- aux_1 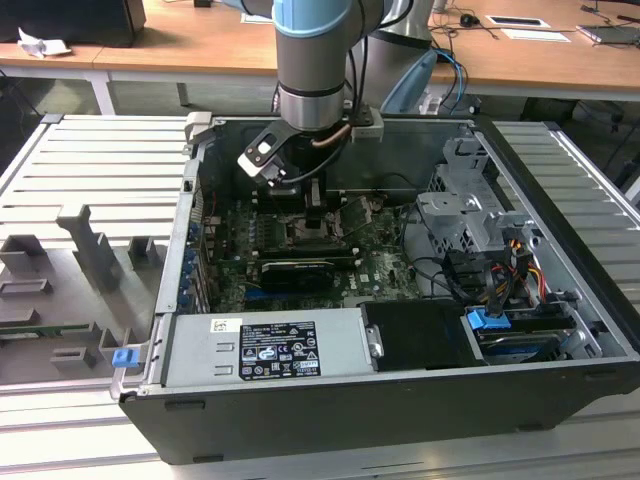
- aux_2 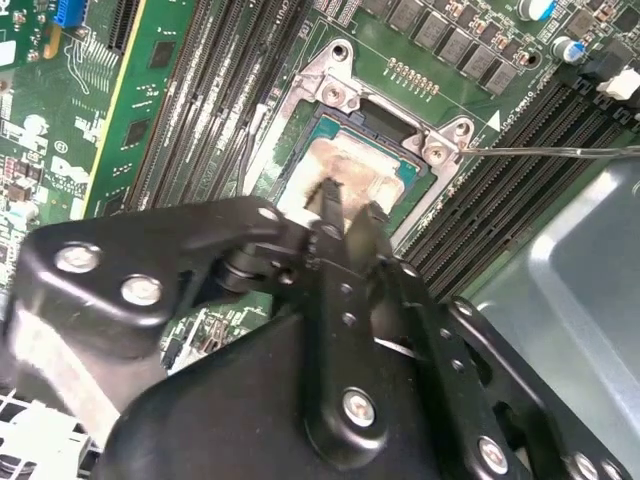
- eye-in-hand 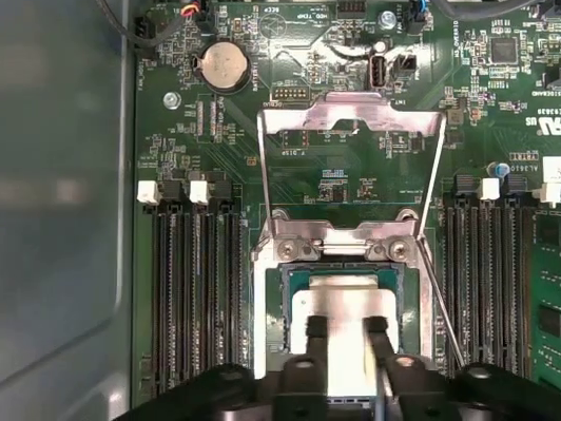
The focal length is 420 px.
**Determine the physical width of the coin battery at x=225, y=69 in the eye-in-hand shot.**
about 24 mm

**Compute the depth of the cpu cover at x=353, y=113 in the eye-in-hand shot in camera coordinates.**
about 134 mm

